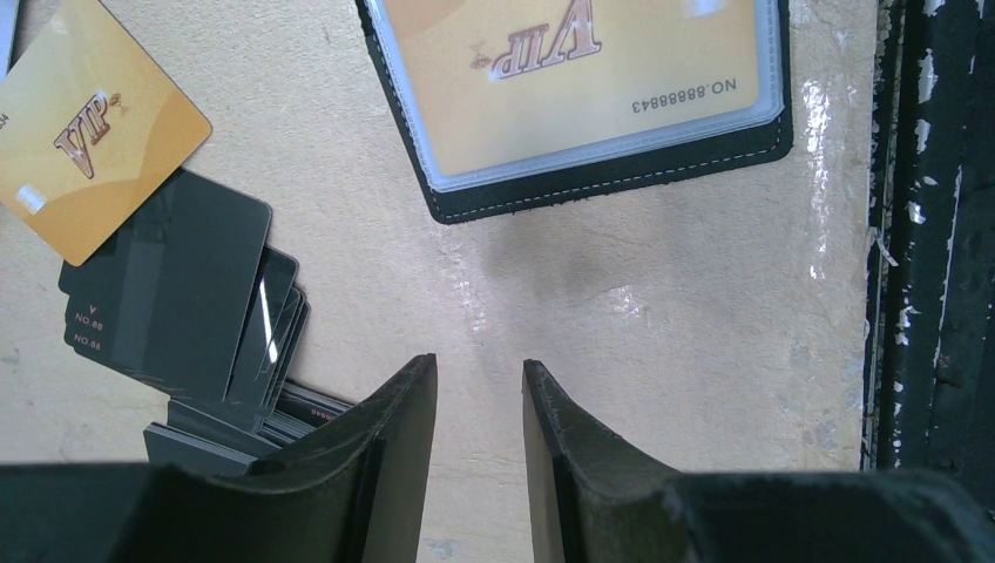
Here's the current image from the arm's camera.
The camera depth at the gold VIP card seen at [105, 128] is 16.9 cm.
Laterally, the gold VIP card seen at [105, 128] lies away from the gripper tips by 12.7 cm to the left.
